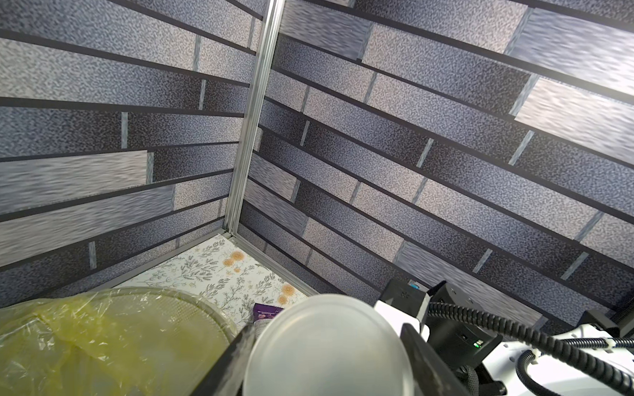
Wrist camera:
How far from the camera would you say the spot at (75, 298) is? [meters]

0.268 m

Say the depth of the spot at (185, 386). [meters]

0.324 m

Work out how far the spot at (236, 347) is from the spot at (352, 259). [meters]

0.690 m

How far from the camera would you say the spot at (352, 259) is? [meters]

0.745 m

Is it the spot at (381, 29) or the spot at (316, 282) that's farther from the camera?

the spot at (316, 282)

Estimate the camera's range to the spot at (236, 347). [meters]

0.081 m

Estimate how far from the lens the spot at (333, 13) is. [meters]

0.604 m

